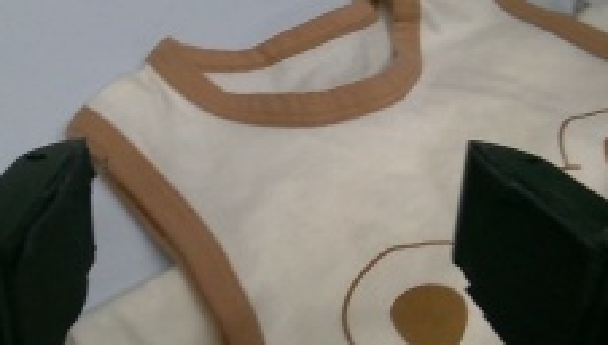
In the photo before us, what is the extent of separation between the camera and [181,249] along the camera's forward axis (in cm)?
16.7

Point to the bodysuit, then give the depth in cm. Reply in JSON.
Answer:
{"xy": [367, 241], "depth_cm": 19.4}

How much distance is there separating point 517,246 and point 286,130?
0.124 m

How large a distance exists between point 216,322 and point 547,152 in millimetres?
131

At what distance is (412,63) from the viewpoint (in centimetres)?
24.5

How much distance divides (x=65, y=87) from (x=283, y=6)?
10.1cm

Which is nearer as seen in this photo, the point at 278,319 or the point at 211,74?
the point at 278,319

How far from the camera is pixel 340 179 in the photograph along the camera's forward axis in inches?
8.17

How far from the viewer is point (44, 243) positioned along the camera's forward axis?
7.5cm

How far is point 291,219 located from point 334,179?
0.024 m

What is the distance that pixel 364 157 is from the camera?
21.4 centimetres

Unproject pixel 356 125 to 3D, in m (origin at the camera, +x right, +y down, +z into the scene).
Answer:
(0.018, -0.017, 0.214)

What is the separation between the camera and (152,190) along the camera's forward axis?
17.8cm

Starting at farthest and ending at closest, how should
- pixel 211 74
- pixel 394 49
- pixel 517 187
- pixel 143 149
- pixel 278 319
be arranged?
pixel 394 49 → pixel 211 74 → pixel 143 149 → pixel 278 319 → pixel 517 187

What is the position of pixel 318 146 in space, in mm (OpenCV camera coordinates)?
(5, -9, 208)

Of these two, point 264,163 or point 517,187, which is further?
point 264,163

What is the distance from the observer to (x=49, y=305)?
77 millimetres

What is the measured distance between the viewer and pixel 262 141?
0.204 m
